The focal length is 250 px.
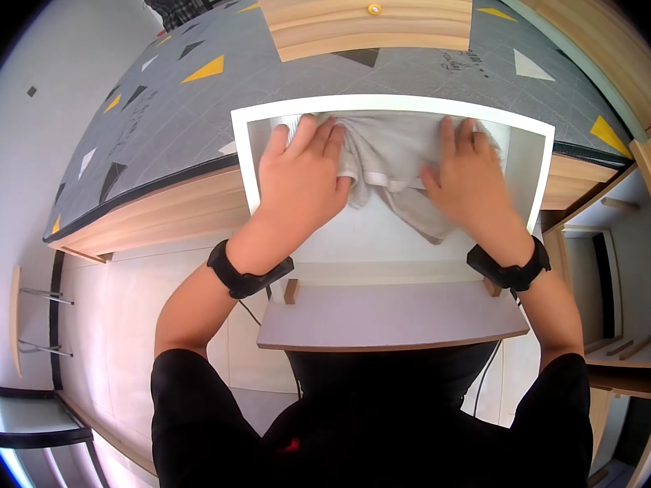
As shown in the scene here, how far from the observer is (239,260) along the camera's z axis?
231mm

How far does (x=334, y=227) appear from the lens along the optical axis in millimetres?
380

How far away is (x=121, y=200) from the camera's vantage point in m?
0.385

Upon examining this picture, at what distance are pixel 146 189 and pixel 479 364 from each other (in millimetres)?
731

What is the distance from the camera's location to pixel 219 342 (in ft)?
2.200

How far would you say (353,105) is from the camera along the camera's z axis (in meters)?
0.212

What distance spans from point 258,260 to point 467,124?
11.73 inches

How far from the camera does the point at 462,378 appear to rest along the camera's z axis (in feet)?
1.273

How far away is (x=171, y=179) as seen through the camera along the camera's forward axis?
36.3 cm

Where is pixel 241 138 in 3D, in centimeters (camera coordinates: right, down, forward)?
(-8.7, -11.1, 23.5)

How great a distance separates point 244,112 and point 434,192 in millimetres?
219

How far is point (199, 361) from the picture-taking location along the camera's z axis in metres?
0.248

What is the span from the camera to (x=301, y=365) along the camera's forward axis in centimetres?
47.5

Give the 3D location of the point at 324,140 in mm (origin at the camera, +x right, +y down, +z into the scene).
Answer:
(-2, -115, 260)

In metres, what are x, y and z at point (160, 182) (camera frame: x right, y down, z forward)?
(-0.290, -0.114, 0.364)

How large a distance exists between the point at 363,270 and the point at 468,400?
0.406 meters

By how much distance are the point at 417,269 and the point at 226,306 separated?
270mm

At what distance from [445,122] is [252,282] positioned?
11.71 inches
